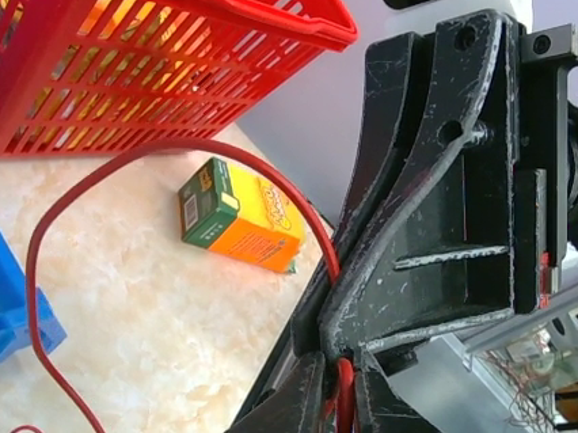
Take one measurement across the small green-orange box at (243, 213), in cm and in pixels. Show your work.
Real span ≈ 14.6 cm
Endpoints: (179, 192), (305, 234)
Apparent span = √((305 - 179)² + (234 - 192)²) = 133 px
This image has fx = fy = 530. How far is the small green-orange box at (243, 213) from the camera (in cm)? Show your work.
Depth = focal length · real span / apparent span = 530 · 14.6 / 133 = 58.2 cm
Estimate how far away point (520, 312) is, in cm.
18.6
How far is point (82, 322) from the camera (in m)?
0.436
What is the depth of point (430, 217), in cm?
17.3
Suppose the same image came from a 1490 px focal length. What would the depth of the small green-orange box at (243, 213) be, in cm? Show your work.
Depth = focal length · real span / apparent span = 1490 · 14.6 / 133 = 163.6 cm
